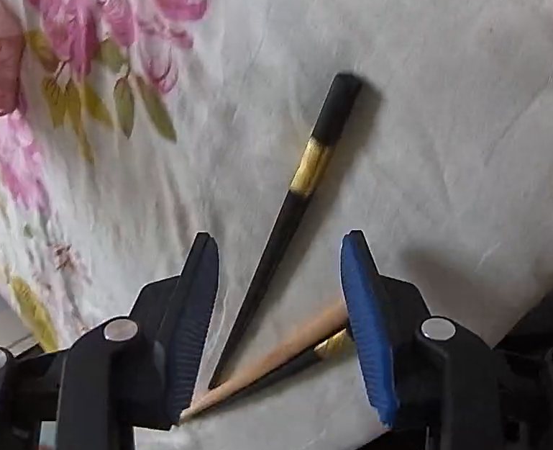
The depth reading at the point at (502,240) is 112 millimeters.
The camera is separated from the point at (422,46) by 101 millimeters.
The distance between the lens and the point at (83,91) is 198 millimeters.
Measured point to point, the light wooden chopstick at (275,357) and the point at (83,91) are 155 millimeters apart.
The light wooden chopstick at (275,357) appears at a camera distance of 189 millimeters.
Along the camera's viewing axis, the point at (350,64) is 115 millimeters out.
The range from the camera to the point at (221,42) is 137 millimeters.
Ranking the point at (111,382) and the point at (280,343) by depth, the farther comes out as the point at (280,343).
